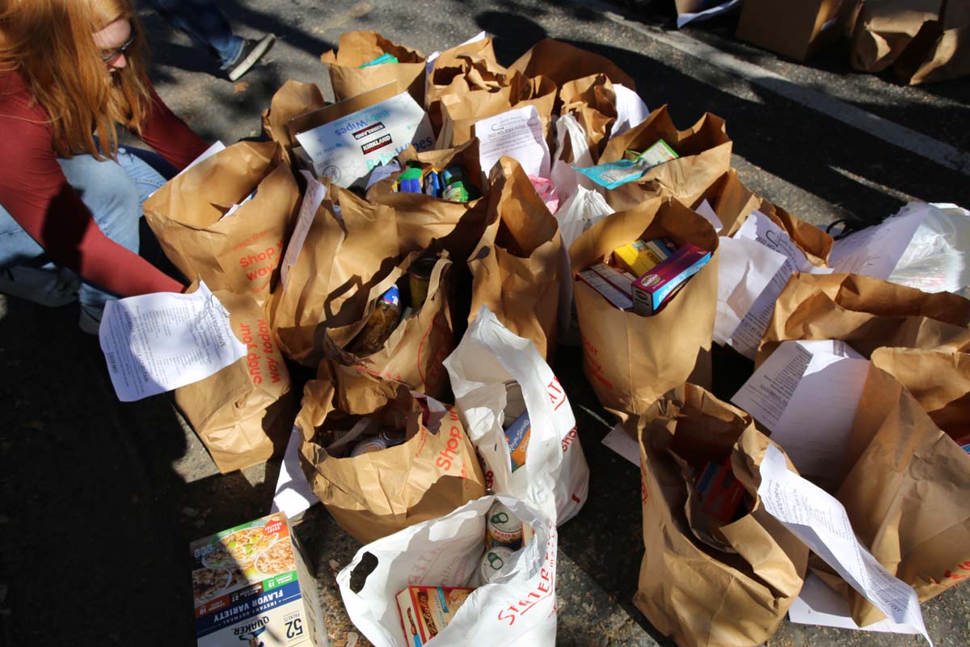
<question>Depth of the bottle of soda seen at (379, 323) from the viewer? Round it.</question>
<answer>1.6 meters</answer>
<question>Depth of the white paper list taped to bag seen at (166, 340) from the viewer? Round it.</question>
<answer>1.5 meters</answer>
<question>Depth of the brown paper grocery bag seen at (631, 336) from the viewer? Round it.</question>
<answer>1.4 meters</answer>
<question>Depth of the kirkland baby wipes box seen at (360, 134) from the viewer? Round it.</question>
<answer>1.8 meters</answer>
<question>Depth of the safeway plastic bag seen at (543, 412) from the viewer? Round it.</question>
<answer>1.3 meters</answer>
